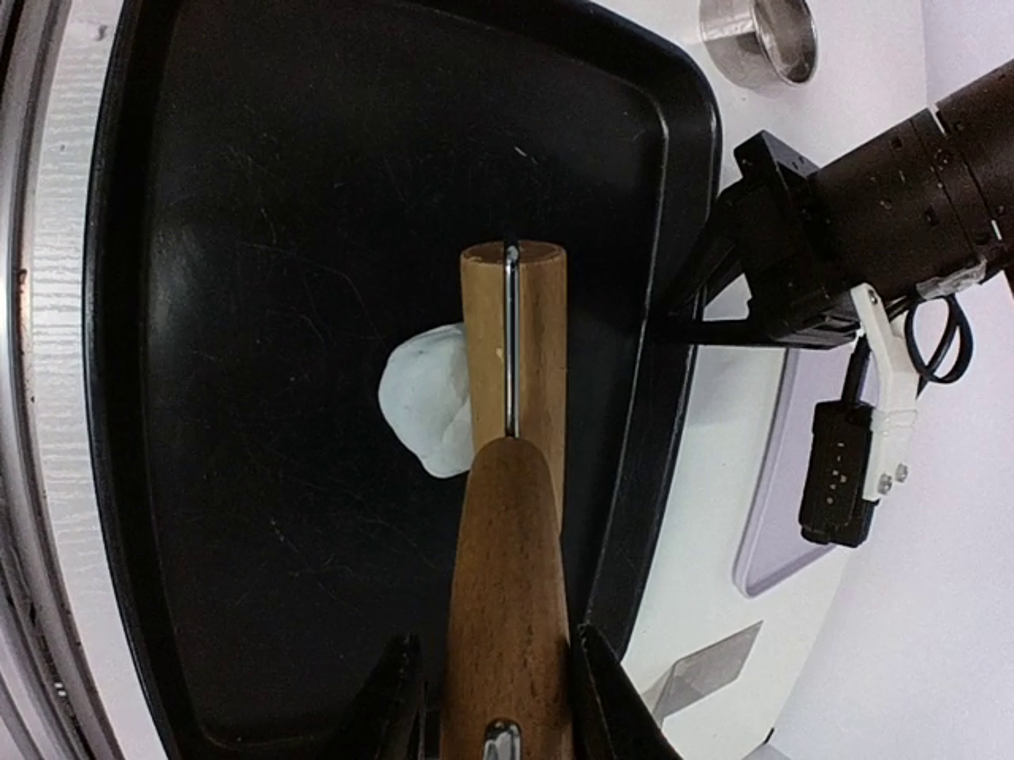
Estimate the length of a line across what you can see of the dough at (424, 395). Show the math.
True size ~ 5.1 cm
Edge pixels: (421, 333), (428, 472)
Size in the image = sqrt((428 - 421)**2 + (472 - 333)**2) = 139 px
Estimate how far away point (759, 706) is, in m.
0.53
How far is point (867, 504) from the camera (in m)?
0.16
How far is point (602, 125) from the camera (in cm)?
21.8
